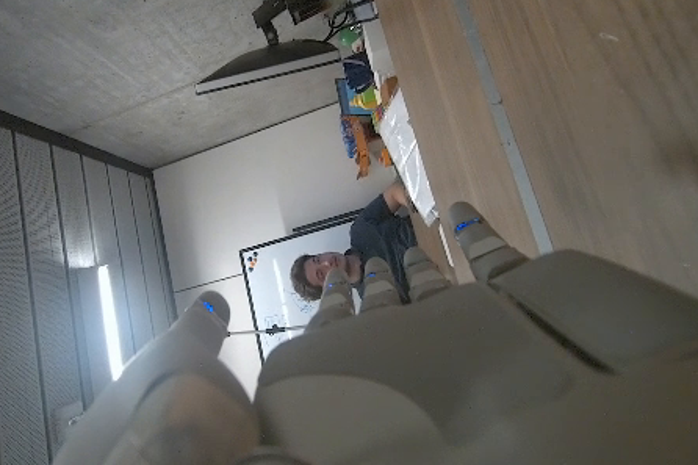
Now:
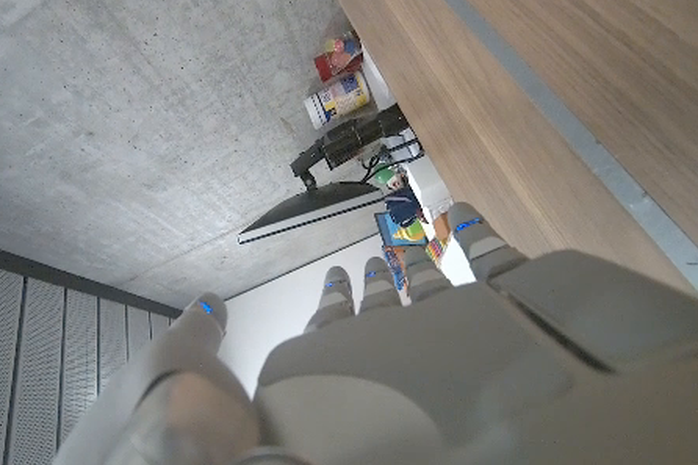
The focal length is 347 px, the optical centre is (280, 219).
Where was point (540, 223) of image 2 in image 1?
[438, 80]
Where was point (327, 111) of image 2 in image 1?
out of view
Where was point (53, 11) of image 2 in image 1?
out of view
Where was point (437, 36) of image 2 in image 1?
out of view
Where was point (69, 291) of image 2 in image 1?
[17, 135]
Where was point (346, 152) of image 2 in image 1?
[308, 4]
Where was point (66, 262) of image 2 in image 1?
[9, 103]
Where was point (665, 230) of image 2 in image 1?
[489, 81]
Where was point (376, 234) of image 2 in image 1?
[335, 102]
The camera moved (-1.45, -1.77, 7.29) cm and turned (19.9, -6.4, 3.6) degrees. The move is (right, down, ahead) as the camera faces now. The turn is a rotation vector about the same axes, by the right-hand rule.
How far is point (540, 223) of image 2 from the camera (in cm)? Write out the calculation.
Match in image 1: (438, 80)
Lens distortion: small, but non-square pixels can throw off triangulation
Depth by eye ≈ 26.9 cm
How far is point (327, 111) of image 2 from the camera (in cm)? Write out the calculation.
Match in image 1: out of view, so can't triangulate
Depth by eye ≈ 122.3 cm
